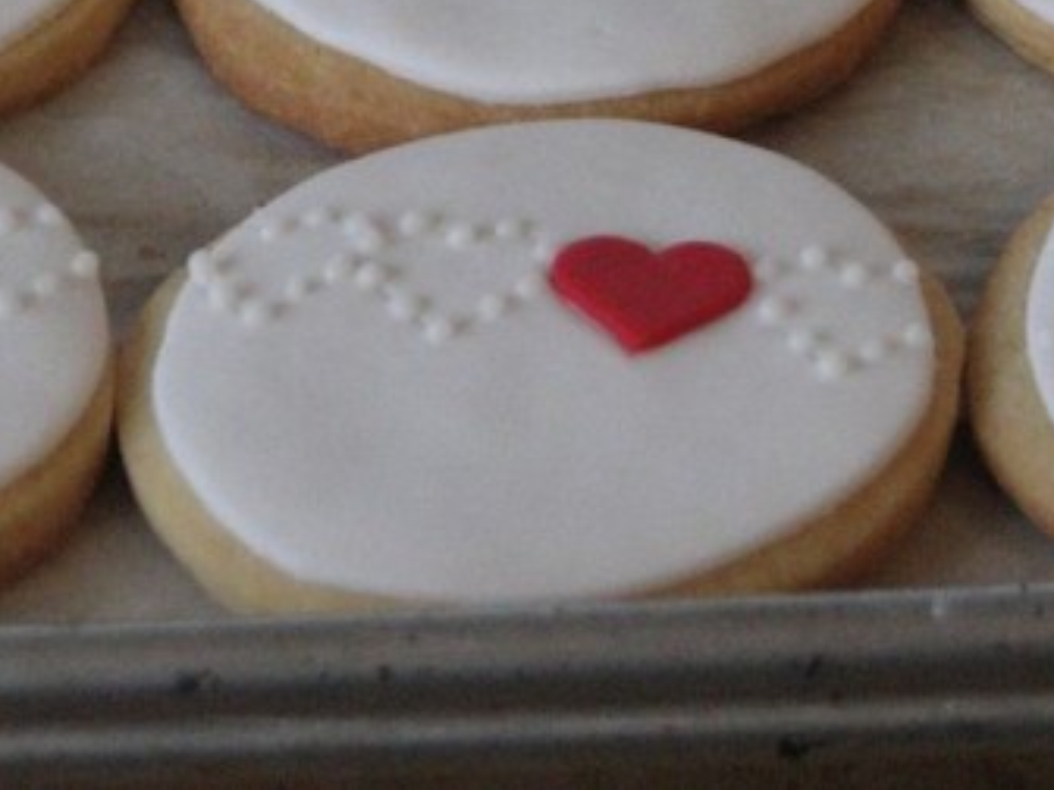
From the image, estimate how long the white glazed cookie at (541, 380) really is.
A) 7.4 cm
B) 11.0 cm
A)
how long the small red heart decoration at (650, 286) is?
1.8 cm
